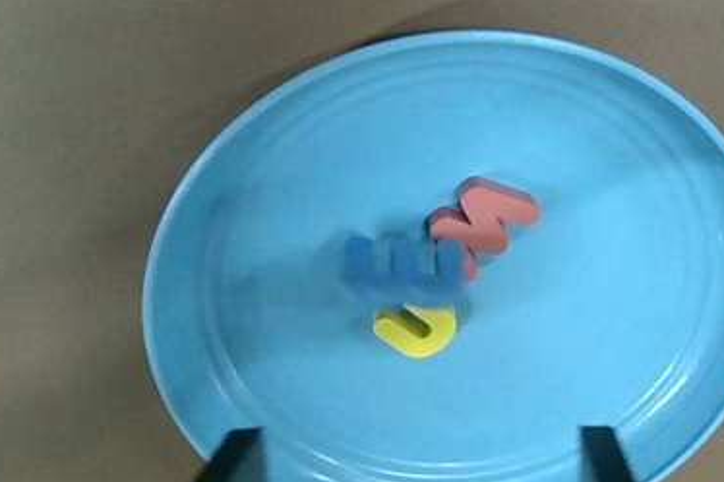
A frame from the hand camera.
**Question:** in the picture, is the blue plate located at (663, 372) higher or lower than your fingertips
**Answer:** Higher

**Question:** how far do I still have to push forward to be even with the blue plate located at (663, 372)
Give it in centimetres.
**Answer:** 10.4 centimetres

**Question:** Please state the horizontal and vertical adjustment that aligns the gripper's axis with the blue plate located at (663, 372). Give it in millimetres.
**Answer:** Right by 81 millimetres and down by 22 millimetres

